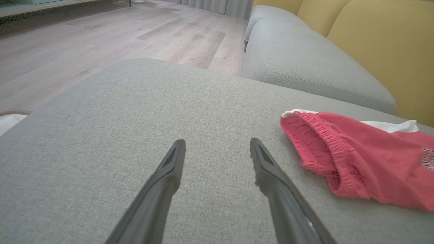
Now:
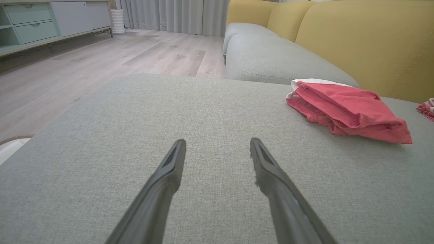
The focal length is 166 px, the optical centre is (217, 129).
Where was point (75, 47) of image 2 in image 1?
[90, 13]
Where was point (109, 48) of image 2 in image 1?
[125, 18]
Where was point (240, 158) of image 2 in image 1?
[253, 216]
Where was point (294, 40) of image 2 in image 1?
[326, 35]
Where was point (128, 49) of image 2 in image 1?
[145, 21]
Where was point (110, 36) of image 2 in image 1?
[128, 5]
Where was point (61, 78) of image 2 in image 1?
[71, 45]
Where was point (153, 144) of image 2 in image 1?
[139, 177]
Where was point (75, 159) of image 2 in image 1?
[36, 185]
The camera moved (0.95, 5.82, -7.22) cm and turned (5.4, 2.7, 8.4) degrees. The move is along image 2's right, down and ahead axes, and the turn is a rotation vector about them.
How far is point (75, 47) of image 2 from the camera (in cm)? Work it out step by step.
Match in image 1: (90, 13)
Lens distortion: too large to triangulate
Depth ≈ 200.5 cm
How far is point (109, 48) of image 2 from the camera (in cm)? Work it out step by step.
Match in image 1: (125, 18)
Lens distortion: too large to triangulate
Depth ≈ 208.5 cm
